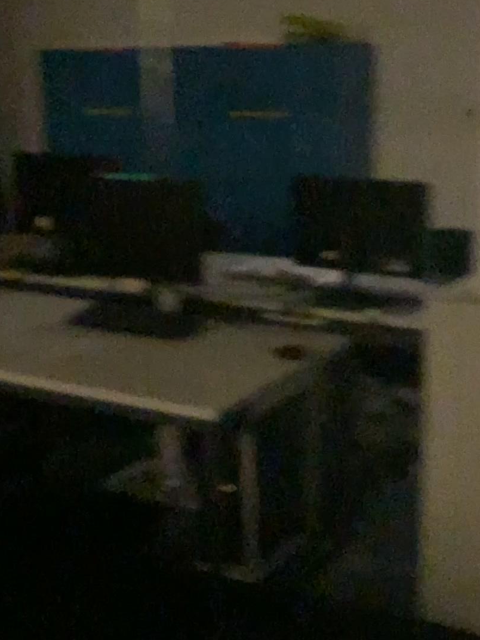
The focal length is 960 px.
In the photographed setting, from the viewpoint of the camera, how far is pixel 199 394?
2623 millimetres

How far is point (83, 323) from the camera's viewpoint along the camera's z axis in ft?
10.8

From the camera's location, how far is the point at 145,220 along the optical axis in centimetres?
323

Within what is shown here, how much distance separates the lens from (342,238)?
3504 mm

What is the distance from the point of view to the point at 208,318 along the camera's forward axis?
3384 millimetres

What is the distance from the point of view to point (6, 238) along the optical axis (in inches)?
176

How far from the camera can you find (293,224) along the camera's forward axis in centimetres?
360

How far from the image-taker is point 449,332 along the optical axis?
2564 millimetres

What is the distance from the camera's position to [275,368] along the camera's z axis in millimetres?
2838
